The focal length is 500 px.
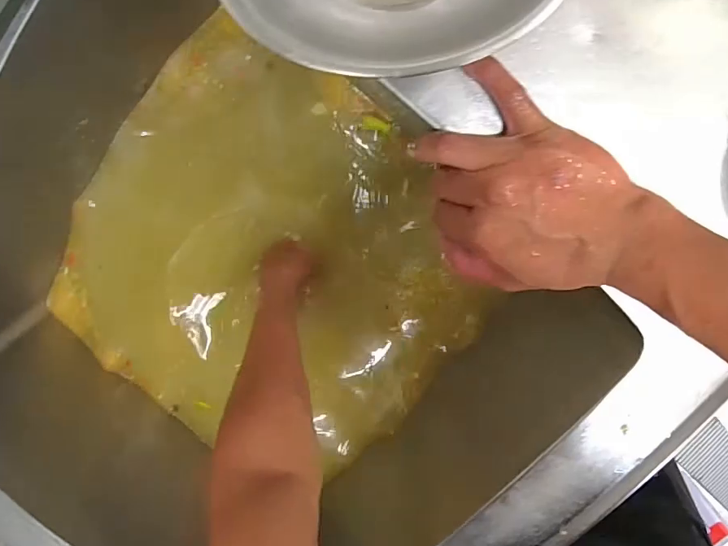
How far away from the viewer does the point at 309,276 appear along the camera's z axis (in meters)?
0.582

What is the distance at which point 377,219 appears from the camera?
22.51 inches

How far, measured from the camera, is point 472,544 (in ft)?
1.189

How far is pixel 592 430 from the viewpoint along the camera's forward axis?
32.7 cm

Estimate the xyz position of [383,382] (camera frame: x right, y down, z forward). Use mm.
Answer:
(22, 135, 608)

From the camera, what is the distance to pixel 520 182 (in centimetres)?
25.5

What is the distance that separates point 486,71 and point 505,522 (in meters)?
0.333

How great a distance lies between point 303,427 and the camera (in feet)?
1.285

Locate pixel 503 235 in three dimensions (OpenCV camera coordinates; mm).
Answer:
(74, -21, 259)

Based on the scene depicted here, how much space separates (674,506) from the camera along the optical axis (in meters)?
0.450

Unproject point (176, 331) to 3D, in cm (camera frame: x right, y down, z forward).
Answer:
(-25.0, 6.7, 62.3)

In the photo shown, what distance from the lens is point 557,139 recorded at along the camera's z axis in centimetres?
25.0

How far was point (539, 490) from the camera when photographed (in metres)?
0.344
